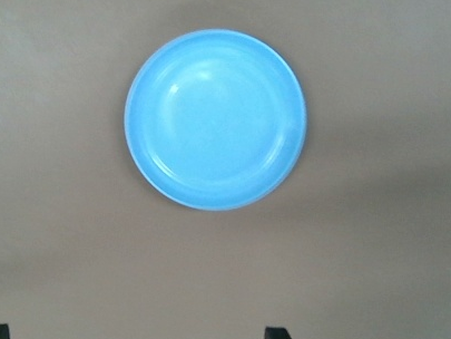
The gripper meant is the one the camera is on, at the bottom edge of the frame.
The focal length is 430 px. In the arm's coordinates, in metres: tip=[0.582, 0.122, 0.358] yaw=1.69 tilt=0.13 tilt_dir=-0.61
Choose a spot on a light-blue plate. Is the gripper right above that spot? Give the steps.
Light-blue plate: at (215, 109)
Where the gripper would land: (182, 168)
Gap right in the picture ~ 0.037 m
Gap up in the picture ~ 0.066 m
Picture right, in the arm's axes = (cos(yaw), sin(yaw)) = (cos(1.69), sin(1.69)) = (-0.119, 0.993)
Picture up, in the arm's axes = (-sin(yaw), cos(yaw)) = (-0.993, -0.119)
Move = gap right * picture right + gap up * picture up = 0.037 * (-0.119, 0.993) + 0.066 * (-0.993, -0.119) = (-0.070, 0.029) m
Target = tip + move = (0.582, 0.122) + (-0.070, 0.029) = (0.512, 0.151) m
Length of the move = sqrt((-0.070)**2 + 0.029**2) = 0.076 m
Lined up (within 0.02 m)? 0.076 >= 0.02, so no
